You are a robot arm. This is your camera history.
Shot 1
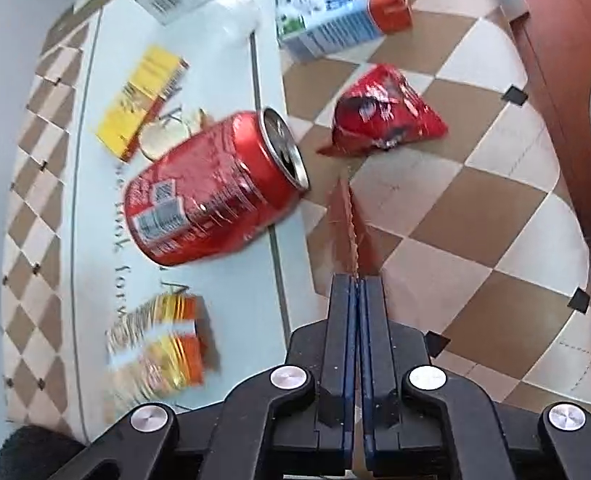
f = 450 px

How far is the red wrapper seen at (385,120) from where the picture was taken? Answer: 0.228 meters
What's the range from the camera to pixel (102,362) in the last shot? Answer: 0.347 meters
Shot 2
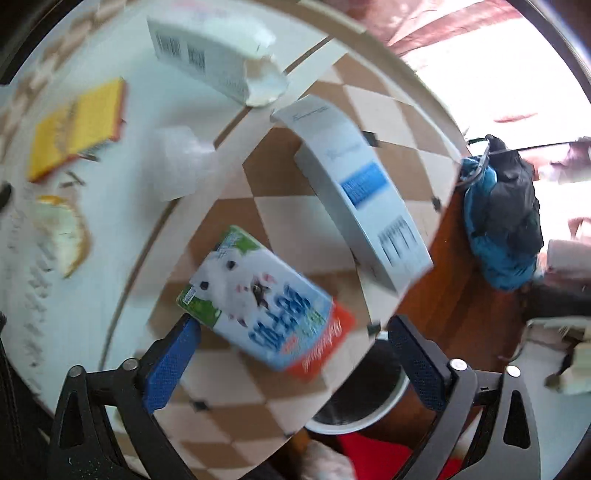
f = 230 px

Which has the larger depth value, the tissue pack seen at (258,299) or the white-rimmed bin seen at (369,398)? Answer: the white-rimmed bin
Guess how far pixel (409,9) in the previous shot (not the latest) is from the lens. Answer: 0.263 meters
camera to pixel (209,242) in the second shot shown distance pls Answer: 0.134 meters
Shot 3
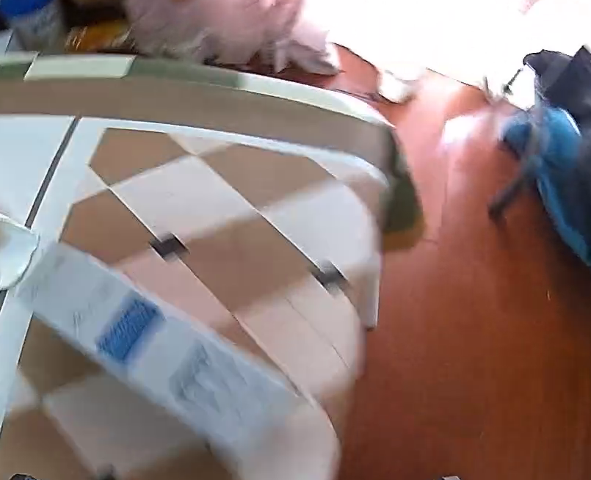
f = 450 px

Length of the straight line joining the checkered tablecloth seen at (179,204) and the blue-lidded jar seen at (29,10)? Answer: 0.855 meters
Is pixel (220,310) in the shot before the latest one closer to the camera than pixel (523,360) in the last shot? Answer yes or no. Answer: yes
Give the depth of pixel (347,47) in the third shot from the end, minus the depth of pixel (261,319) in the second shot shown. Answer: 0.173 meters
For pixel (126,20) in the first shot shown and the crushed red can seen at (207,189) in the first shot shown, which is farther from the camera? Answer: pixel (126,20) in the first shot shown
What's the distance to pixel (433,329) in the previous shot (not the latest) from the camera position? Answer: 0.749 meters
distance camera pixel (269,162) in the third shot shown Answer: 0.260 meters
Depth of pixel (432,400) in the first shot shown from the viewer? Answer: 0.076 meters
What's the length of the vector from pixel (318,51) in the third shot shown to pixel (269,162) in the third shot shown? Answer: 0.724 meters
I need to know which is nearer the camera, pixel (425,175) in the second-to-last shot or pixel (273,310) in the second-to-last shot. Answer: pixel (273,310) in the second-to-last shot
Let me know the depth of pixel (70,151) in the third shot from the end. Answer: 0.434 meters
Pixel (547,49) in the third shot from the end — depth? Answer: 0.622 meters
